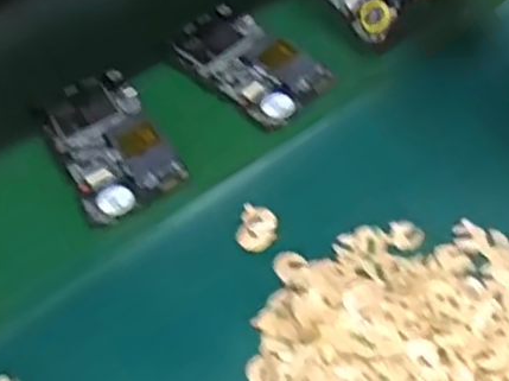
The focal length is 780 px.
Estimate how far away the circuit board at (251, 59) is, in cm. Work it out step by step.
Edges: (188, 24), (303, 108)
True size ≈ 10.2 cm
Apparent size = √((303 − 188)² + (108 − 24)²) = 142 px
Distance from the camera = focal length × true size / apparent size = 780 × 10.2 / 142 = 56.0 cm
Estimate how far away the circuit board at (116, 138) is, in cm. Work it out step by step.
Edges: (72, 83), (143, 204)
True size ≈ 9.3 cm
Apparent size = √((143 − 72)² + (204 − 83)²) = 140 px
Distance from the camera = focal length × true size / apparent size = 780 × 9.3 / 140 = 51.8 cm
